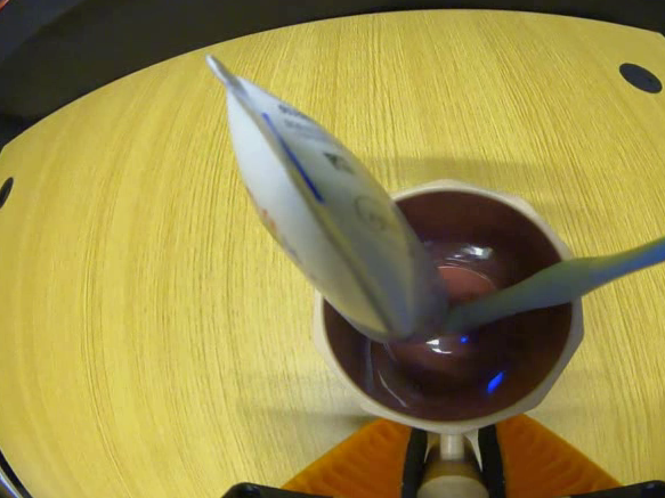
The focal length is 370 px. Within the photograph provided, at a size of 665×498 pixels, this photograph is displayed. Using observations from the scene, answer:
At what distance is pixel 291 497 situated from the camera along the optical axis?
0.07m

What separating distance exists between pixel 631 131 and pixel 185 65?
1.689 ft

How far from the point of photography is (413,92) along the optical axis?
0.973ft

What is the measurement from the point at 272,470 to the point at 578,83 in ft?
1.57

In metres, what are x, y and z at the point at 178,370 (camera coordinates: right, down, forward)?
(-0.132, 0.104, 0.262)

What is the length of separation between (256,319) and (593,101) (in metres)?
0.38

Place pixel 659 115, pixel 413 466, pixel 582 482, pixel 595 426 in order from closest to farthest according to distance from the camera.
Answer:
pixel 582 482
pixel 413 466
pixel 595 426
pixel 659 115

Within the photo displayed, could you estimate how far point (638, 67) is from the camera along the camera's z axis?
0.877 ft

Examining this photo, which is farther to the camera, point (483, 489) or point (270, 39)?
point (270, 39)

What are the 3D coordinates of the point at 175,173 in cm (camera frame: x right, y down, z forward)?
(-15.7, -7.9, 32.4)

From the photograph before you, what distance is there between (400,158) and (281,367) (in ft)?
0.65

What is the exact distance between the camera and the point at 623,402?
0.579 ft

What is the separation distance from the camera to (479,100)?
0.28 metres

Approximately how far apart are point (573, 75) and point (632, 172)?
13.9 cm

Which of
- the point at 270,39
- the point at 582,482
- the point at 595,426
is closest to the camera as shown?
the point at 582,482

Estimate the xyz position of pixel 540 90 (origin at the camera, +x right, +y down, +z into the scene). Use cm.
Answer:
(18.2, -17.8, 27.5)

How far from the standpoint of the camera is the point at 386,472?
88 mm

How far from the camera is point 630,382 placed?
7.09 inches

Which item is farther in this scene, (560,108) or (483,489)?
(560,108)

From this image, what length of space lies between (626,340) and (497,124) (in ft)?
0.75

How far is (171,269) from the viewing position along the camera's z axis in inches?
11.49

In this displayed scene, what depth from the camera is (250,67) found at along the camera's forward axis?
0.35 meters

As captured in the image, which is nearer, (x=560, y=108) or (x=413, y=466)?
(x=413, y=466)
